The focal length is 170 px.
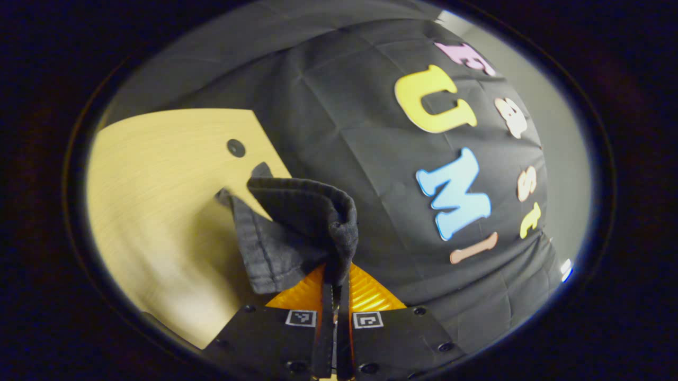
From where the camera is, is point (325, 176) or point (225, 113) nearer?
point (225, 113)

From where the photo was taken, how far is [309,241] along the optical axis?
0.129 m

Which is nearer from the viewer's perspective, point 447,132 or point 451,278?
point 447,132

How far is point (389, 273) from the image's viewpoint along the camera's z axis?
0.811 meters

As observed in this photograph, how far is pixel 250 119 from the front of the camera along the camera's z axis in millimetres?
503

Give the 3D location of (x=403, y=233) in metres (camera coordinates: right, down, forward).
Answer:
(0.307, 0.220, 0.738)

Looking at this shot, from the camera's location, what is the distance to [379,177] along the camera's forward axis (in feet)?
2.275

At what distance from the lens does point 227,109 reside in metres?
0.392

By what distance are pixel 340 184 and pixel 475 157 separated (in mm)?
673

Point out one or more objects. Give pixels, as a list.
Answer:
- light wooden table (159, 174)

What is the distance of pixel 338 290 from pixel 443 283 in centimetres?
110.1

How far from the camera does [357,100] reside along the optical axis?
62.5 cm

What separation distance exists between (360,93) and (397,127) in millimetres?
235

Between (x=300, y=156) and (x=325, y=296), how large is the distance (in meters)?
0.725

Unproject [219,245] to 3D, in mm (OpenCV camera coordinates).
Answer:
(-220, 112, 237)

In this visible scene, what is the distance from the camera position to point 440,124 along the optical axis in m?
0.586

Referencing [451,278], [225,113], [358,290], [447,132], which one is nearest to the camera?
[358,290]

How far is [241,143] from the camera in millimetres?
413
